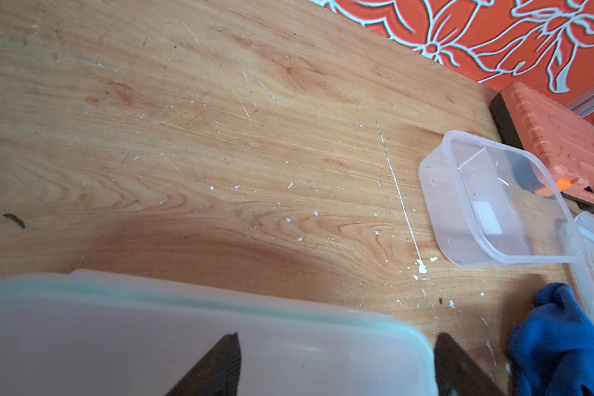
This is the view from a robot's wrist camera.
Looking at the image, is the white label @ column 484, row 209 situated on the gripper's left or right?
right
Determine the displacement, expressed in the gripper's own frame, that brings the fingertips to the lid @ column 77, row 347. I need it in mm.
132 millimetres left / 36 millimetres down / 25 millimetres forward
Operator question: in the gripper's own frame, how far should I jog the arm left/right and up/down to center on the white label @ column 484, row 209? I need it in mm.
205 millimetres right / 77 millimetres down
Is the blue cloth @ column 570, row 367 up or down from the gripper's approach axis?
down
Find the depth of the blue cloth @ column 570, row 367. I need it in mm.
219 millimetres
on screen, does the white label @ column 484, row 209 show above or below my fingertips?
above
